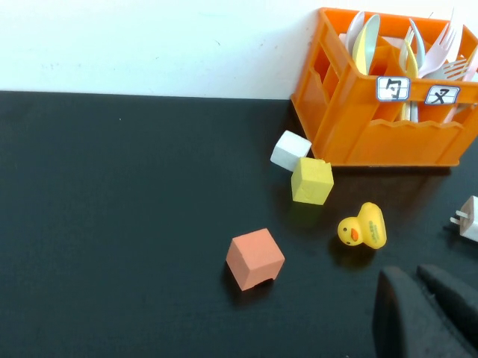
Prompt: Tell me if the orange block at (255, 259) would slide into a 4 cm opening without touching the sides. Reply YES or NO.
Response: NO

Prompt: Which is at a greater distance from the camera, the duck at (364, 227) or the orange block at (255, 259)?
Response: The duck, it's more distant.

